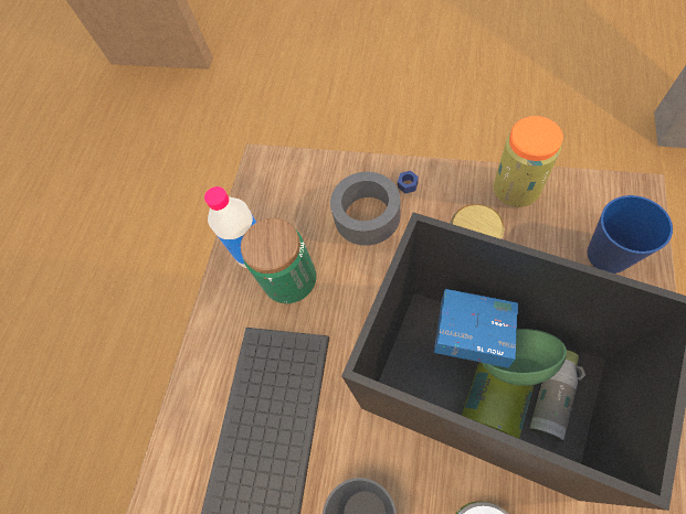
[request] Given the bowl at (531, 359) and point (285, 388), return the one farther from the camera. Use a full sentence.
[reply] Of the bowl at (531, 359) and point (285, 388), the more distant from the viewpoint is point (285, 388).
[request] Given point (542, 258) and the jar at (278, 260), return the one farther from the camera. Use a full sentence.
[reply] Of point (542, 258) and the jar at (278, 260), the more distant from the viewpoint is the jar at (278, 260).
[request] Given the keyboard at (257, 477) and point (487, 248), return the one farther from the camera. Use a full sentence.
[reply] Of the keyboard at (257, 477) and point (487, 248), the more distant from the viewpoint is the keyboard at (257, 477).
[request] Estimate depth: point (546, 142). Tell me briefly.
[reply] Along the camera's viewing axis, point (546, 142) is 64.3 cm out.
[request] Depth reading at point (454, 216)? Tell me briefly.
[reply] From the lens, point (454, 216) is about 63.6 cm away.
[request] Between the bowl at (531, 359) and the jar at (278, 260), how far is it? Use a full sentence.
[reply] Taking depth into account, the jar at (278, 260) and the bowl at (531, 359) are 35.0 cm apart.
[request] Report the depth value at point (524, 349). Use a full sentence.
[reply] Relative to the camera, point (524, 349) sits at a depth of 57.1 cm.
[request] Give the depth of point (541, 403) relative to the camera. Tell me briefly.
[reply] The camera is separated from point (541, 403) by 57.9 cm.
